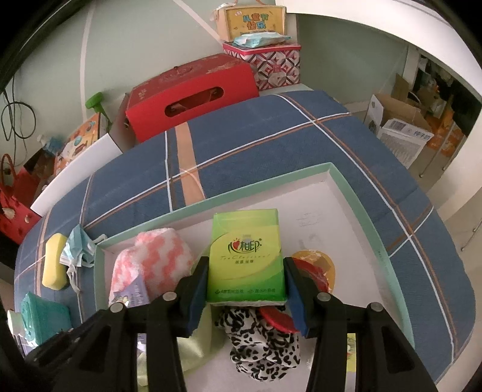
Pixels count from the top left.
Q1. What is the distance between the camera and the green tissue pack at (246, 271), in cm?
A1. About 10.4 cm.

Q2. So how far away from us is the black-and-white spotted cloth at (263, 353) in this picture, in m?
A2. About 0.104 m.

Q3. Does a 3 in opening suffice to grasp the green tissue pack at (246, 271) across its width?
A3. Yes.

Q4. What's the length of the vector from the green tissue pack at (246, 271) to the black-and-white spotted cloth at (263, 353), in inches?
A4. About 2.6 in.

